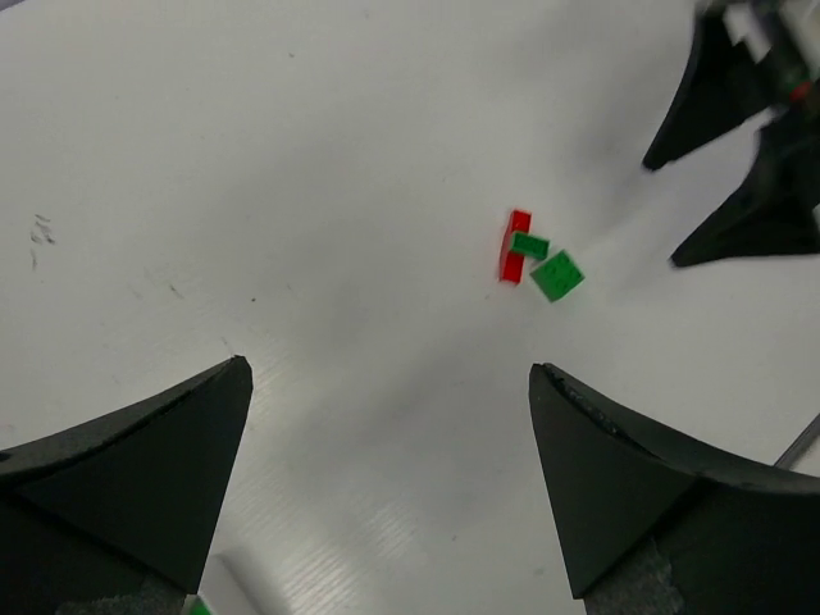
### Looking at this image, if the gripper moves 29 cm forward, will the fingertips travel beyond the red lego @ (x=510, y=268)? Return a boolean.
true

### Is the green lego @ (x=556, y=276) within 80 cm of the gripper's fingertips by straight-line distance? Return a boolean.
true

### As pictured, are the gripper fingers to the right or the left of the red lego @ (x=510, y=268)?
left

